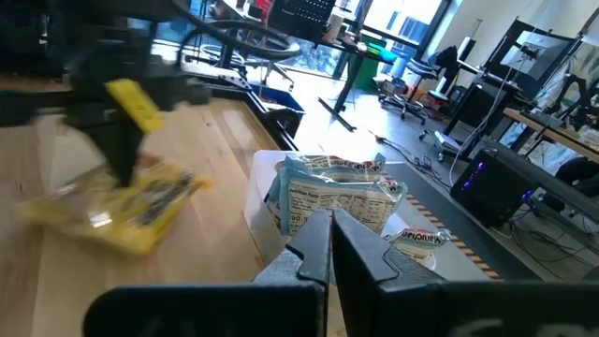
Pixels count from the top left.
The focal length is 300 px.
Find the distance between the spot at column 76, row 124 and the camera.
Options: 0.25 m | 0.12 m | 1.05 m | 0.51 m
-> 0.25 m
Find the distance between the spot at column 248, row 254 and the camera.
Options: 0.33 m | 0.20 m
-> 0.33 m
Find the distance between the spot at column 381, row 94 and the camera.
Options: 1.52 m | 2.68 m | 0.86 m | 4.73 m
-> 4.73 m
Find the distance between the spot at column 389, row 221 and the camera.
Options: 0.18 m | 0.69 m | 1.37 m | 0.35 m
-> 0.35 m
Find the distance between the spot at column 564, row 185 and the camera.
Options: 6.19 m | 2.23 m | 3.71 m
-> 2.23 m
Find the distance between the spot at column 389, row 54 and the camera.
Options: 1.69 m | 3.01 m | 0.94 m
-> 3.01 m
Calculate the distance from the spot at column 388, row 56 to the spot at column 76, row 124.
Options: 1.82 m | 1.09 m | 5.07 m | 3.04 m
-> 3.04 m
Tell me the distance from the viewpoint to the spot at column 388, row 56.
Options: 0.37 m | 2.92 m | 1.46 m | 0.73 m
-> 2.92 m
